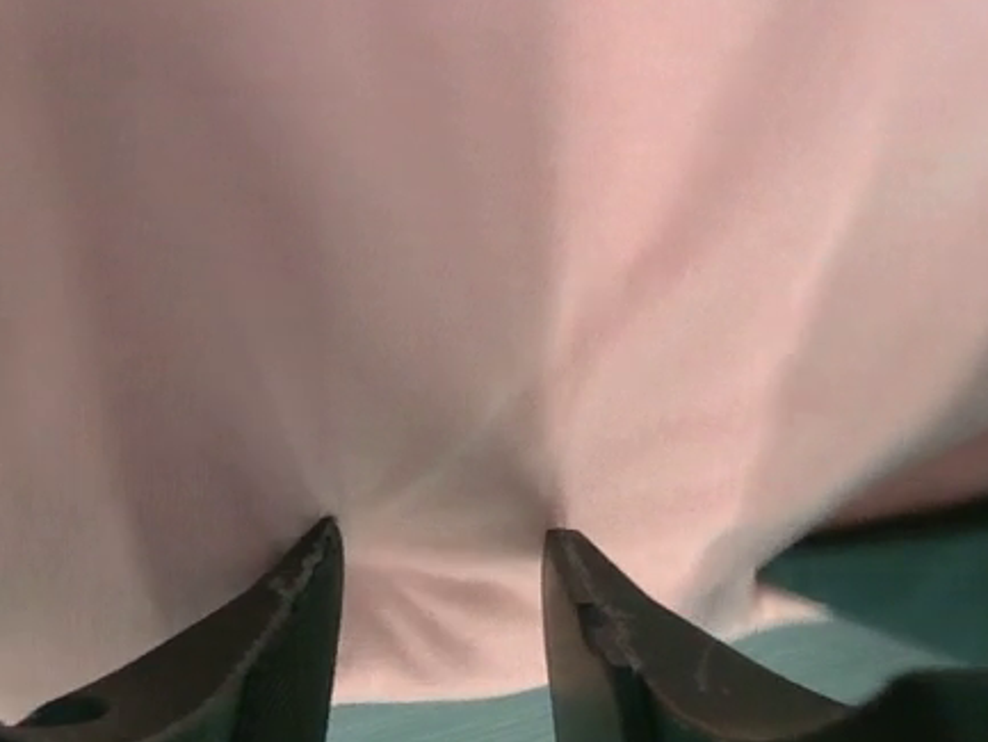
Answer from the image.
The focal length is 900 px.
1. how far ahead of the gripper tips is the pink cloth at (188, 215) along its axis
~0.8 in
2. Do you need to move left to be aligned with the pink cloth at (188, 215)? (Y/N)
Y
